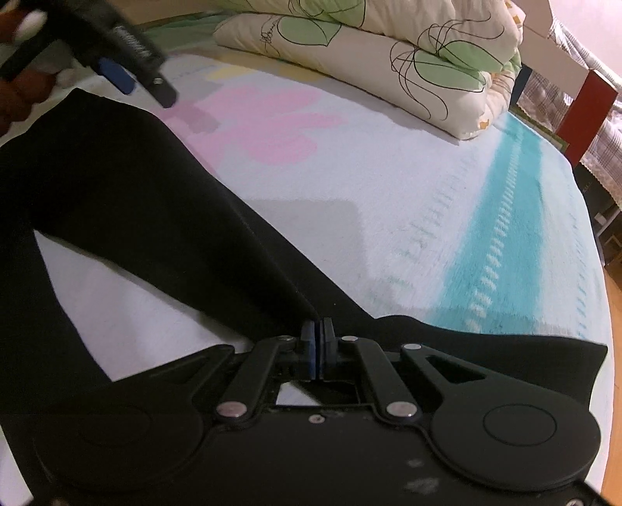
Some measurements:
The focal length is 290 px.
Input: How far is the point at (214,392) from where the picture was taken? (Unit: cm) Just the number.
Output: 6.8
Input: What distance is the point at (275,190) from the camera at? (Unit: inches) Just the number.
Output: 9.3
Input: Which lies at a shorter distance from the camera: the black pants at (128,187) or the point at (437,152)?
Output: black pants at (128,187)
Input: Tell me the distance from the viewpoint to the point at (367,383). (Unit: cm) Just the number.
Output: 6.9
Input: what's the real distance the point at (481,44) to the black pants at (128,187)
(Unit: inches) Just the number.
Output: 20.0
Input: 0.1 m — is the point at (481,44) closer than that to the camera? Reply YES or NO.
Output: NO
